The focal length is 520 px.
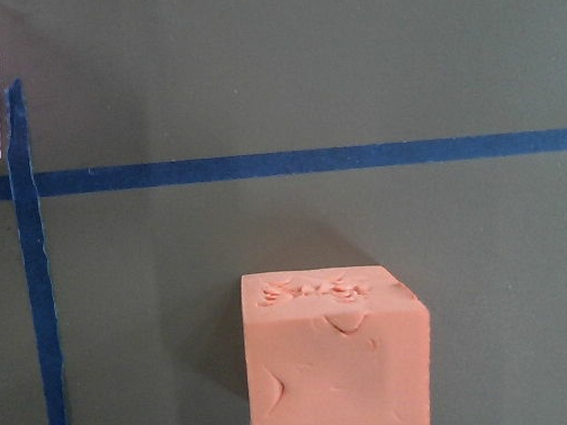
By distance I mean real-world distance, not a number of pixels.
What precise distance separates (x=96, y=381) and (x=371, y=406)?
120mm

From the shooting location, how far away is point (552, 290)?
238 mm

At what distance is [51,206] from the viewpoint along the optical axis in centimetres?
21.2

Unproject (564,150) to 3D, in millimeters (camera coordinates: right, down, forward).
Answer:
(125, -28, 228)

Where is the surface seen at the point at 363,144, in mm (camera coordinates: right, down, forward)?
(34, -29, 220)

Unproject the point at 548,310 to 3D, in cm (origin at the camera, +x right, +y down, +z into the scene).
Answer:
(12.3, 4.6, 23.9)

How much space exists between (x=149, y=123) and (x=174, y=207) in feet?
0.12

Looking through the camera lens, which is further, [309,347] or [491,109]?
[491,109]

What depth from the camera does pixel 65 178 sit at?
0.21 metres

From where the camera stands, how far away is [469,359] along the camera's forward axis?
23.9 cm

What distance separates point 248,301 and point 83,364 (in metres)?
0.09

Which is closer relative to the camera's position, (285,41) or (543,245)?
(285,41)

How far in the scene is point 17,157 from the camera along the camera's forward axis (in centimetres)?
20.8

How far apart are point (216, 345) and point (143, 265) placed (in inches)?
1.83

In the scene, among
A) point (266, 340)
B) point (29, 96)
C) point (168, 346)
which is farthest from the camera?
point (168, 346)

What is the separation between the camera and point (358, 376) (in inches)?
6.70

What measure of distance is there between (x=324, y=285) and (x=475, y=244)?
76mm

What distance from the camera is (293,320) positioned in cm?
16.7

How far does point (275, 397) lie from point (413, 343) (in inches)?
1.89

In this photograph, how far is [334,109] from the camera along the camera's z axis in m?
0.22

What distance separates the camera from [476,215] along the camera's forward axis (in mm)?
229

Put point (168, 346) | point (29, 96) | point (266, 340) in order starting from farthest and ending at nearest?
point (168, 346), point (29, 96), point (266, 340)

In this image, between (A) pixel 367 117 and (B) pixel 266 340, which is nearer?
(B) pixel 266 340
